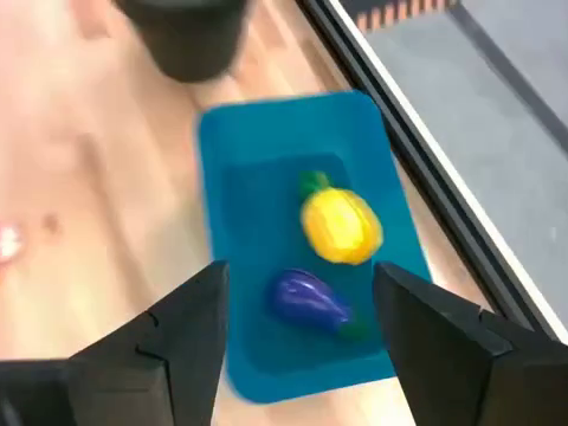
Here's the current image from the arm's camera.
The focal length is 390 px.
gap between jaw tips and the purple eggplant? around 15.7 cm
